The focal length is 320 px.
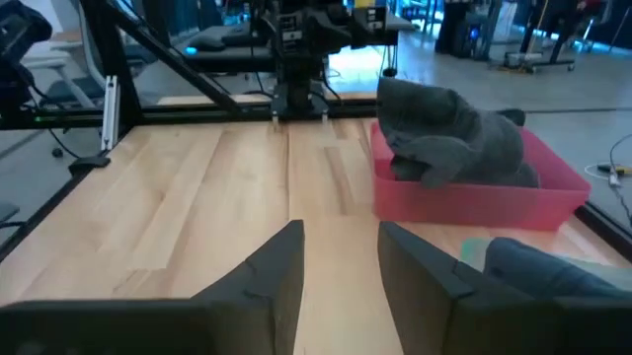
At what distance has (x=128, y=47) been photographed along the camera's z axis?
2.076ft

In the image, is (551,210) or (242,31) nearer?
(551,210)

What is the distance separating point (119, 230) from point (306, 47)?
1.204 feet

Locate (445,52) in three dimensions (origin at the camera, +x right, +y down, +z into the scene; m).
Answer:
(1.948, -1.883, 4.710)

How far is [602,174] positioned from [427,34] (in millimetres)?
3493

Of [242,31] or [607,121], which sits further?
[607,121]

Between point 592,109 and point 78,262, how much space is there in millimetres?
4119

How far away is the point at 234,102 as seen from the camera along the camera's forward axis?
27.51 inches

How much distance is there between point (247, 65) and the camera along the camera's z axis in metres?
0.988

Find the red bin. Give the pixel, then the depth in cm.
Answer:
[475, 201], 38.4 cm

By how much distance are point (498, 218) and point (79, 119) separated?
2.615 ft

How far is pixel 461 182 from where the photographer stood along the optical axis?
1.254ft

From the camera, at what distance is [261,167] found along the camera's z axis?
0.540 metres

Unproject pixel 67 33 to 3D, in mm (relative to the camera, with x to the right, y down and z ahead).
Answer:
(-2057, -1228, 2648)

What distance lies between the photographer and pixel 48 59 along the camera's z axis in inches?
82.70

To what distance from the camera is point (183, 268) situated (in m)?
0.356

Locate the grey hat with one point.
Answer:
(444, 133)

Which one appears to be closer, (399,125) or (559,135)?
(399,125)

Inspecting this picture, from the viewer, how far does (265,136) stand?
0.639 metres
